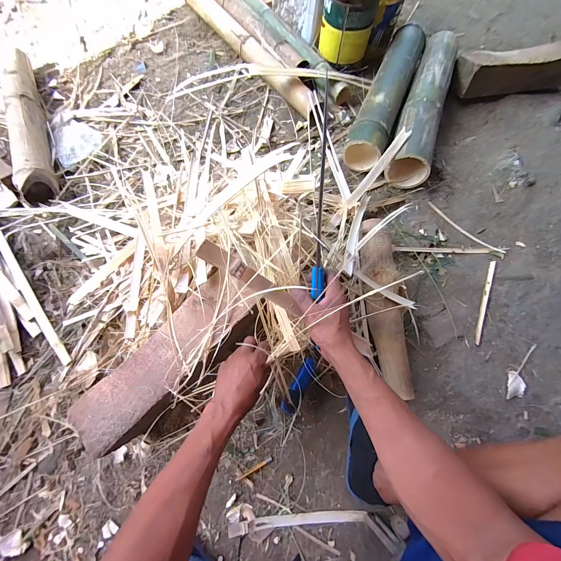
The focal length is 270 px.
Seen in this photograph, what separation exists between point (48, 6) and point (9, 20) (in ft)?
0.55

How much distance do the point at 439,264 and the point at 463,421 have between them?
0.40m

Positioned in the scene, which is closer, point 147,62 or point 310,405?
point 310,405

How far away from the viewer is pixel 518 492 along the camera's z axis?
0.31 m

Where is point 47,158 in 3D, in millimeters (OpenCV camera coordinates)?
(-668, -349, 761)

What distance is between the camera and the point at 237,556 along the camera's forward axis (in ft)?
1.78

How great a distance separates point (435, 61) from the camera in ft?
2.88

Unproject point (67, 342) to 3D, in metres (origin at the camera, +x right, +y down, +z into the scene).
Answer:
(-0.498, 0.144, 0.622)

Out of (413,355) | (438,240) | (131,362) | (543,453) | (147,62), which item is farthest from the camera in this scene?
(147,62)

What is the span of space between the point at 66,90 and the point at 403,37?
4.042 feet

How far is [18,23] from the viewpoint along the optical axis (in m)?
1.12

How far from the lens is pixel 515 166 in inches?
33.36

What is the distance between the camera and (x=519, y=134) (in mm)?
944

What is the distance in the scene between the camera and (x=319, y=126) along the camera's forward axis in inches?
32.69

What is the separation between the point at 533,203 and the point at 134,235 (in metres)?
1.22

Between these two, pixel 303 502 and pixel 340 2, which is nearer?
pixel 303 502

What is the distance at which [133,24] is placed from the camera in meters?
1.09

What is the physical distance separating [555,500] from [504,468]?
5.7 cm

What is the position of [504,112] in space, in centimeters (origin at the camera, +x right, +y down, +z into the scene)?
(83.2, -62.2, 98.6)

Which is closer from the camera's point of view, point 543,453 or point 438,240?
point 543,453

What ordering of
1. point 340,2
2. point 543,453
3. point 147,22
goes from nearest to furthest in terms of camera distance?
point 543,453 → point 340,2 → point 147,22

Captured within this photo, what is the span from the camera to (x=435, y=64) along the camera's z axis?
2.857 ft

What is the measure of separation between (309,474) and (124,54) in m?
1.51
